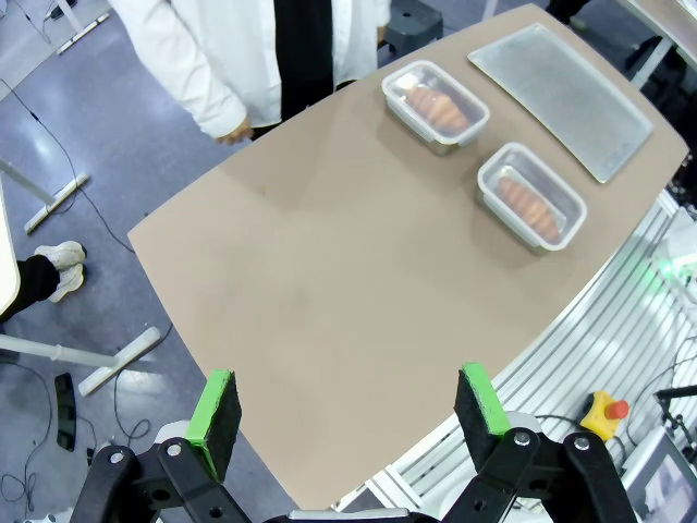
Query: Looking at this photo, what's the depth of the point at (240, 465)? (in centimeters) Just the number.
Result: 133.3
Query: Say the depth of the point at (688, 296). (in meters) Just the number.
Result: 0.722
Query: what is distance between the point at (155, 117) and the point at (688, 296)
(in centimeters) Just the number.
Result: 235.8
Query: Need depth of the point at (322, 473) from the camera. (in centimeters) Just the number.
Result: 54.5
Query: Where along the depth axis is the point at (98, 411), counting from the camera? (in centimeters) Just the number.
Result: 138.0
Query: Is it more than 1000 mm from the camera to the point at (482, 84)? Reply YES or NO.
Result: NO.
